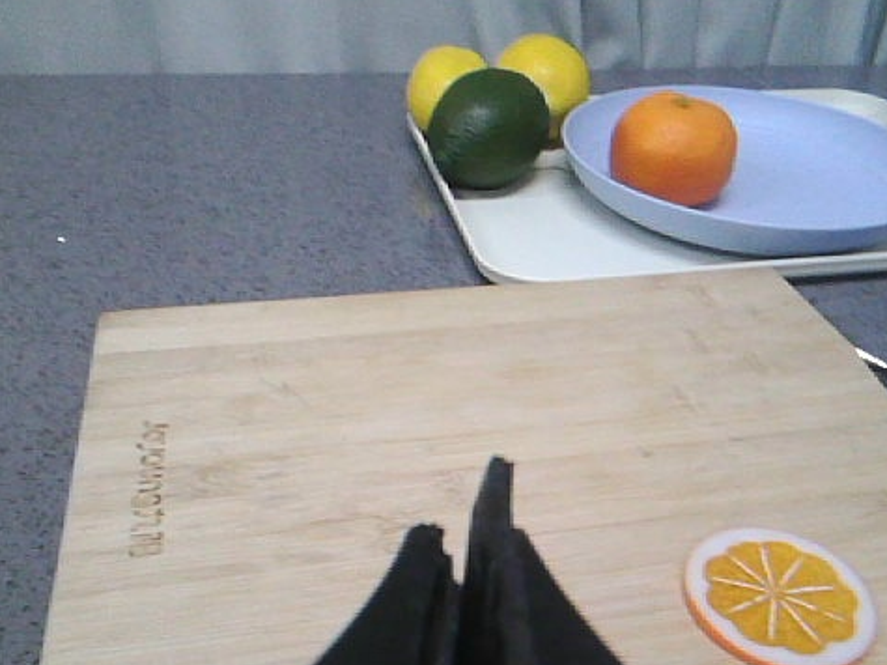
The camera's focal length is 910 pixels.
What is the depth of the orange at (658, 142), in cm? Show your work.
Real size: about 7.0 cm
Edge pixels: (613, 130), (732, 163)
Size in pixels = sqrt((732 - 613)^2 + (163 - 130)^2) = 123 px
Depth = focal length * real size / size in pixels = 910 * 7.0 / 123 = 51.8 cm
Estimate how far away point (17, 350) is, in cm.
40.9
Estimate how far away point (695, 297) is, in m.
0.448
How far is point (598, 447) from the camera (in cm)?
34.9
